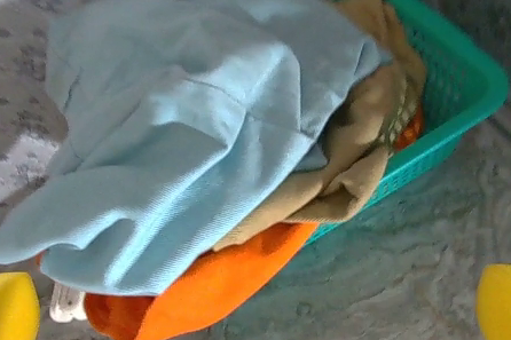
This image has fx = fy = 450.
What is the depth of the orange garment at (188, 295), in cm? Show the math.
True span ≈ 14.7 cm
Endpoints: (96, 330), (292, 257)
Apparent span = √((292 − 96)² + (330 − 257)²) = 209 px
Depth = focal length × true span / apparent span = 450 × 14.7 / 209 = 31.7 cm
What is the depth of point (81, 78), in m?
0.418
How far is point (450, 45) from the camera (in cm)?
36.9
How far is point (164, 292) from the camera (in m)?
0.281
